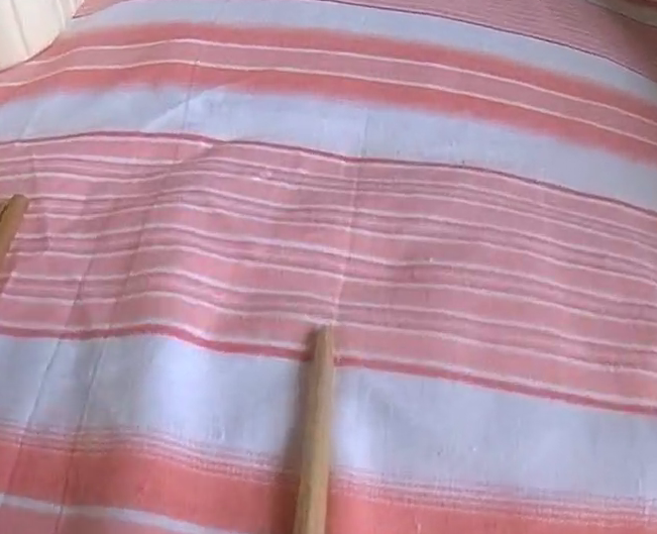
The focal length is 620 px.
Can you see whether point [350, 508] or point [191, 363] is farther from the camera?
(A) point [191, 363] (B) point [350, 508]
A

Can you see whether point [490, 288] or point [21, 427] is farther from the camera?
(A) point [21, 427] (B) point [490, 288]
B

Can you see whether point [266, 325] or the single wooden chopstick seen at [313, 499] is farther from the camera?
(A) the single wooden chopstick seen at [313, 499] (B) point [266, 325]
B

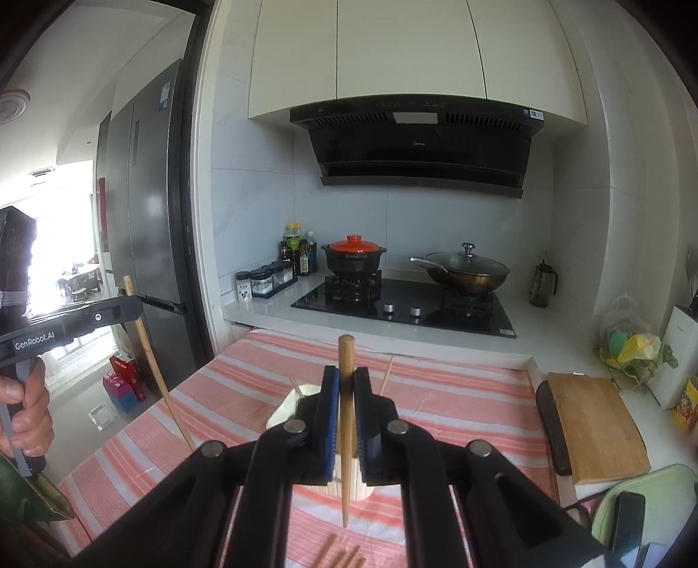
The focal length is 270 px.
Can you see whether the striped cloth seen at [458, 393] or the range hood seen at [419, 144] is farther from the camera?
(A) the striped cloth (B) the range hood
B

Can you see whether the fridge seen at [148, 184] or point [507, 100] is farther from the camera?
(A) point [507, 100] (B) the fridge seen at [148, 184]
B

Can you see whether point [485, 194] or point [433, 390] is farther from the camera?
(A) point [433, 390] (B) point [485, 194]
B

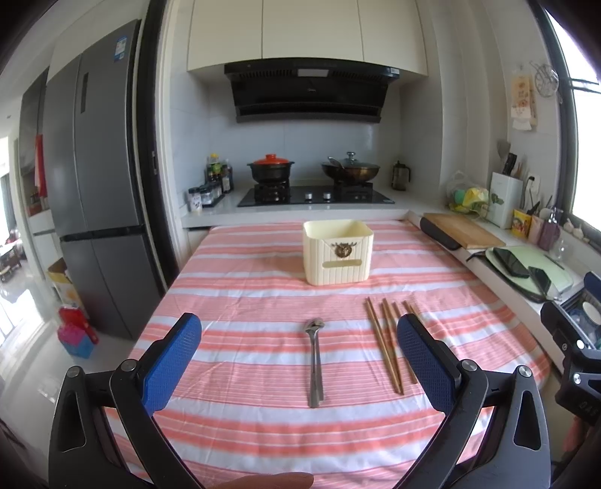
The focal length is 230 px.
Can you see whether point [281, 89] or the desk seen at [232, 263] is farther from the camera?
(A) point [281, 89] (B) the desk seen at [232, 263]
A

Can you see whether point [394, 364] or point [425, 308] is farther from the camera?
(A) point [394, 364] (B) point [425, 308]
B

Can you see whether point [324, 400] or point [408, 288] is farther from the camera?
(A) point [324, 400] (B) point [408, 288]
B

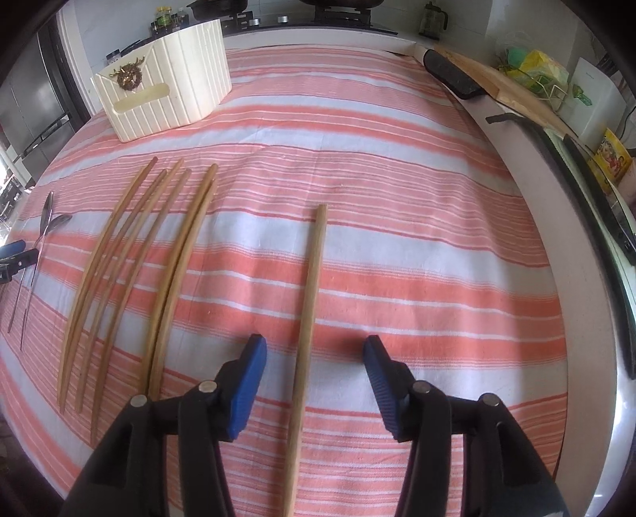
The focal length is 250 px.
Can you see whether point [309, 454] or point [186, 128] is farther from the camera?
(A) point [309, 454] (B) point [186, 128]
B

Can you see whether point [117, 384] or point [407, 185] is farther from the camera?
(A) point [117, 384] (B) point [407, 185]
B

Can you see whether point [373, 130] or point [405, 425] is farther from the camera?
(A) point [405, 425] (B) point [373, 130]
B

